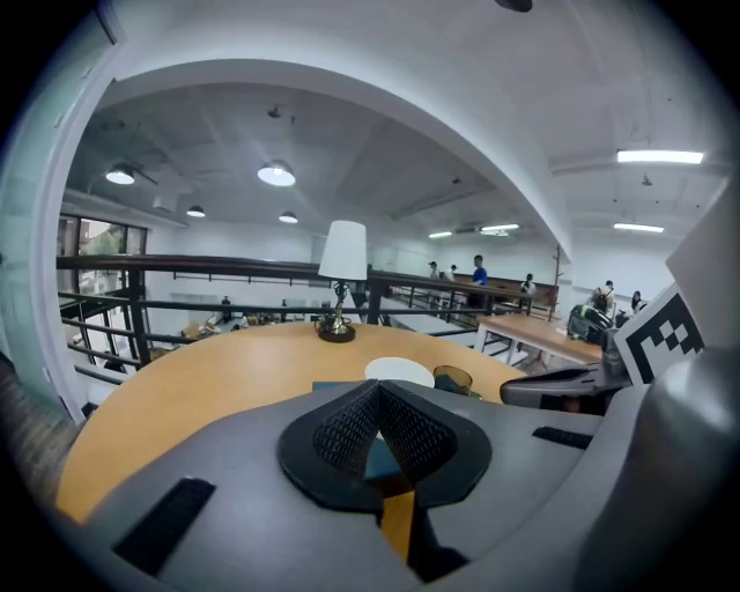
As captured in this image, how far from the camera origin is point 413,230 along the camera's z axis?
6.497 m

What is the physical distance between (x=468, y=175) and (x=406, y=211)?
2.501m

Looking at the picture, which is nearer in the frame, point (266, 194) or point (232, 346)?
point (232, 346)

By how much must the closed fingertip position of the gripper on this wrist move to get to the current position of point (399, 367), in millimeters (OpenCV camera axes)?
(20, 28, 79)

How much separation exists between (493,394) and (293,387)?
43.5 centimetres

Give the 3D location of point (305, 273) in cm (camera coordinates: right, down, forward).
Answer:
(-32.0, -10.1, 78.2)

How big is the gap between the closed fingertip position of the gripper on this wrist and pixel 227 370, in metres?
0.383

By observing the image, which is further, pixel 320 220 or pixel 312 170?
pixel 320 220

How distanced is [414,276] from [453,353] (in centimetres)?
59.5

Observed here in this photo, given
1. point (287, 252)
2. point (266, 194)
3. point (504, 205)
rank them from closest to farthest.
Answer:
point (504, 205) < point (266, 194) < point (287, 252)

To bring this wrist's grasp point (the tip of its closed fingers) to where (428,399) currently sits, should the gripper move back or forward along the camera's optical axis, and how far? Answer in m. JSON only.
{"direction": "back", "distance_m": 0.032}

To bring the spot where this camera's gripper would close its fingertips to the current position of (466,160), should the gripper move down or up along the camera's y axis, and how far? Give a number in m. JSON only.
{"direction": "up", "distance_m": 1.239}

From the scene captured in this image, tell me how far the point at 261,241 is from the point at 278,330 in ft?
17.940

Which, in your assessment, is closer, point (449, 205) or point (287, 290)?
point (449, 205)

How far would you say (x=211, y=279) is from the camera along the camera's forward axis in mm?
4125

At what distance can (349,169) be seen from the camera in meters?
3.636

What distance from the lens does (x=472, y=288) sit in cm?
130.9

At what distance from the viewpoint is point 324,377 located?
350mm

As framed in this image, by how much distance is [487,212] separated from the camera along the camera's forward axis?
4.269 metres

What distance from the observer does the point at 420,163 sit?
3119 mm

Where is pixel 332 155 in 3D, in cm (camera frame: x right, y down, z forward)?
(-90.4, -300.3, 313.2)

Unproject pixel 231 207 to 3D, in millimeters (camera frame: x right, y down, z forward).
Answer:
(-4101, -2526, 3916)

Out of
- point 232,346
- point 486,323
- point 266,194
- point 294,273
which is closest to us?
point 232,346

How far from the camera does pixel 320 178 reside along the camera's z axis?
404.2 cm

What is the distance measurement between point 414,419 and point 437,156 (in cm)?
406.3

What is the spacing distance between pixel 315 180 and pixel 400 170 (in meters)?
2.316

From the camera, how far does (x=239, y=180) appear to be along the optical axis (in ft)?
11.595
